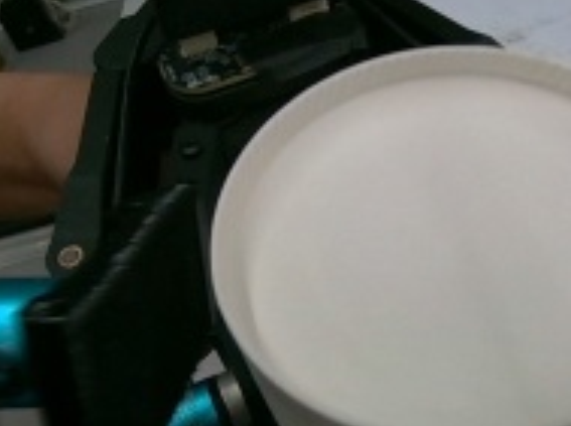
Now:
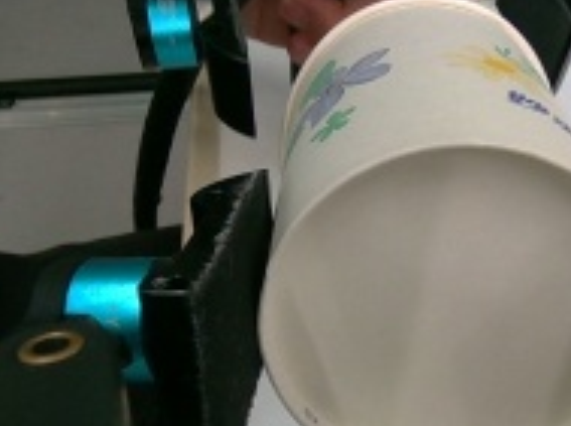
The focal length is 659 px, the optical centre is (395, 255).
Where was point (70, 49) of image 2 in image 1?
hidden
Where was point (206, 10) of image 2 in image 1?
moved
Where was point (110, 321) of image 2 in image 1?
on the gripper
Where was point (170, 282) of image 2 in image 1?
on the gripper
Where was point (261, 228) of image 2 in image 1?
on the gripper
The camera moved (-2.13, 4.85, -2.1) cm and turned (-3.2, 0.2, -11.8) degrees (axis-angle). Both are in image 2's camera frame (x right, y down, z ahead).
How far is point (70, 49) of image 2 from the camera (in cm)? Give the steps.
Match in image 1: hidden, so can't triangulate
Depth by eye ≈ 152.6 cm
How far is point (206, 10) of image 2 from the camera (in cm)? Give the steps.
Match in image 1: it moved, so can't triangulate
Depth by eye ≈ 15.0 cm
